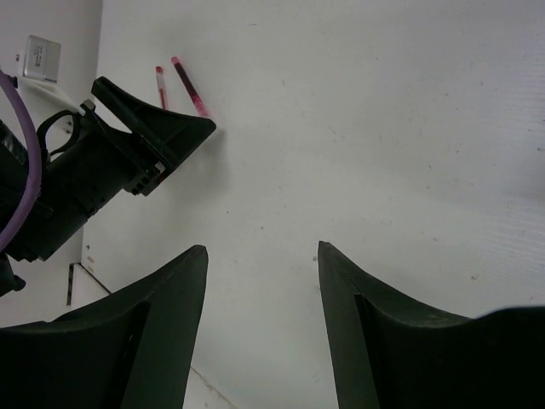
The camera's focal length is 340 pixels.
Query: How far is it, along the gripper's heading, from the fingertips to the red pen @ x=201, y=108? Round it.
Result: about 27 centimetres
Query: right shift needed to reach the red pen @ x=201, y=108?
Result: nope
